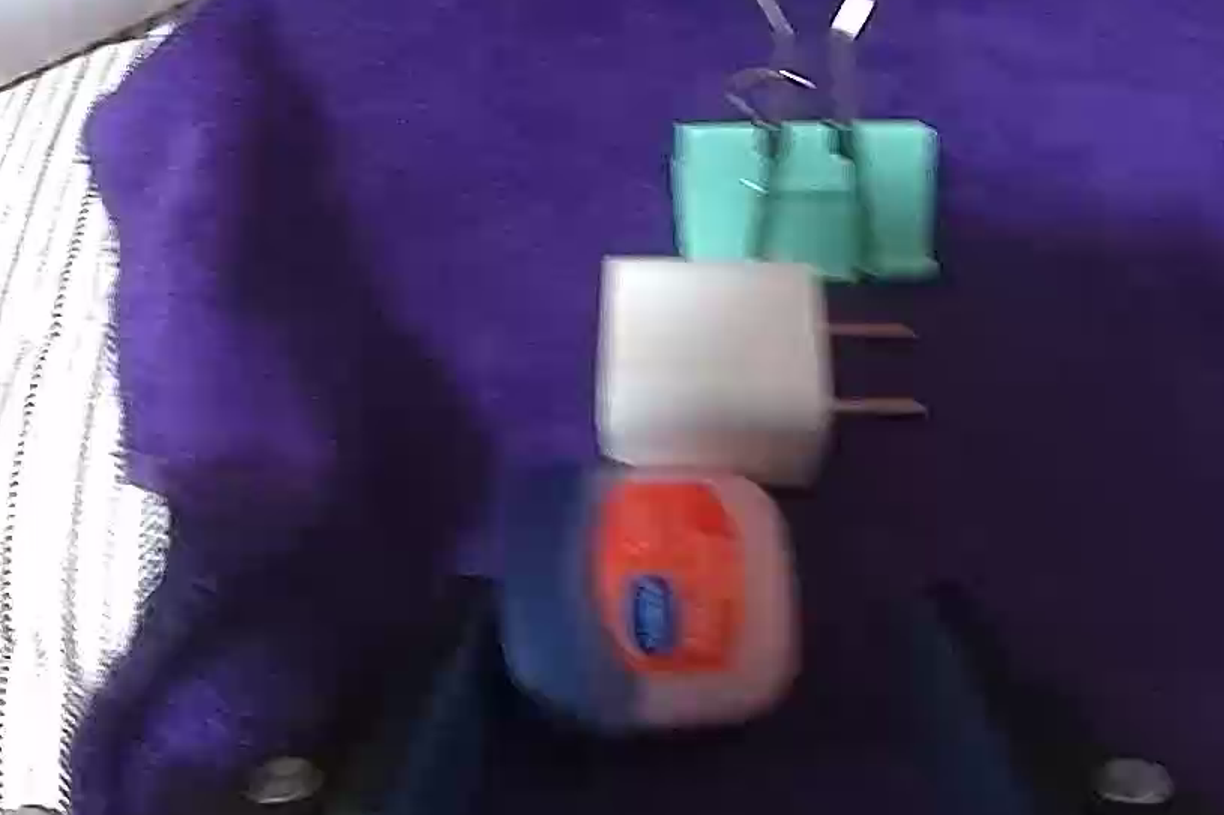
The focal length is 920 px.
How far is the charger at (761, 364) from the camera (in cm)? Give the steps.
Physical size ≈ 2.9 cm
Edges: (757, 480), (765, 261)
Size in pixels = √((765 − 757)² + (480 − 261)²) = 219 px
Distance from the camera = focal length × physical size / size in pixels = 920 × 2.9 / 219 = 12.2 cm
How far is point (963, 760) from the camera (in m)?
0.091
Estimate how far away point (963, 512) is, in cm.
13.4
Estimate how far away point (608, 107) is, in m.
0.165
